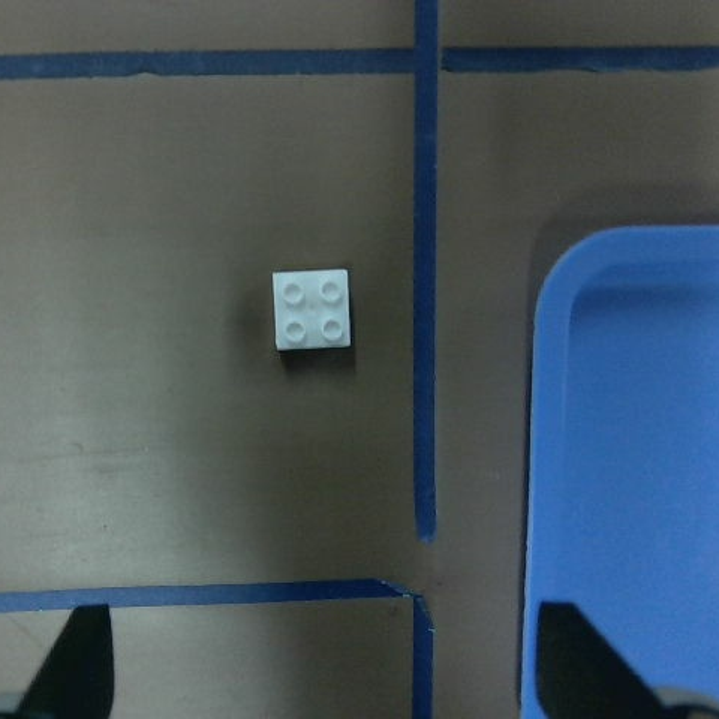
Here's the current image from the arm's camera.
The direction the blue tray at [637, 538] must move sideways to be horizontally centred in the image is left.
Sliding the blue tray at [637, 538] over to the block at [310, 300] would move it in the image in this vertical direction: up.
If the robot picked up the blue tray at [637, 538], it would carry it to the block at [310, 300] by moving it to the left in the frame.
